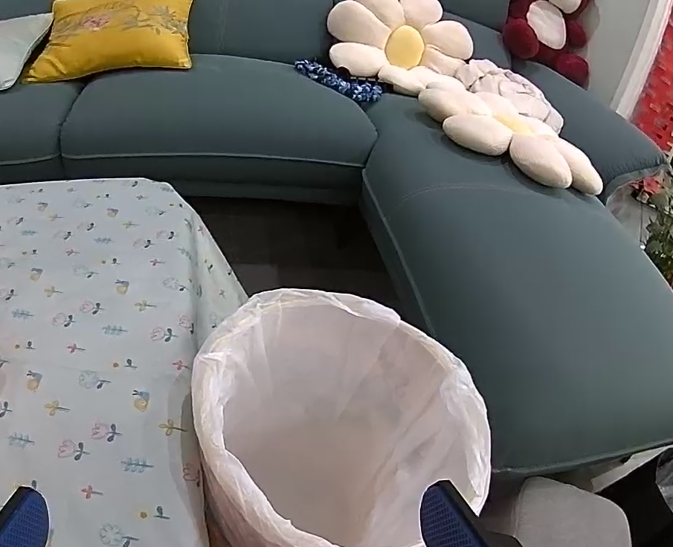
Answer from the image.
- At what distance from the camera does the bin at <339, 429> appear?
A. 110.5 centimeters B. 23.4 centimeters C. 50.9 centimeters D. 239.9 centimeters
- C
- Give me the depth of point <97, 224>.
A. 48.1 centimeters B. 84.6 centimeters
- A
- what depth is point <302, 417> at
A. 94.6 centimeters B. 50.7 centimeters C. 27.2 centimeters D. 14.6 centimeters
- B
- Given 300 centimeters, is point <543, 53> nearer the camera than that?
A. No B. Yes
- B
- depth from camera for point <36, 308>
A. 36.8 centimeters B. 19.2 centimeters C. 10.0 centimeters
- A
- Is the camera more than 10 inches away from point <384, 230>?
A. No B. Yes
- B
